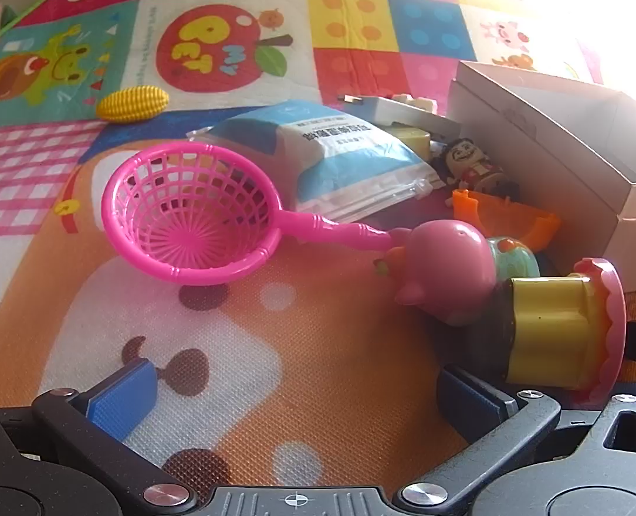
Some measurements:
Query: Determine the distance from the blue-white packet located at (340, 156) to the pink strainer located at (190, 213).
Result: 8.2 cm
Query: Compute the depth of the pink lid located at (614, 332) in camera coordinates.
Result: 12.7 cm
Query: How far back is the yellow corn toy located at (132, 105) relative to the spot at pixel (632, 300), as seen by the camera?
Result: 13.8 cm
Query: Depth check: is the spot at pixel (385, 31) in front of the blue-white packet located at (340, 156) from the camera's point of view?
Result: No
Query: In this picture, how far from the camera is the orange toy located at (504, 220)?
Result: 20.8 cm
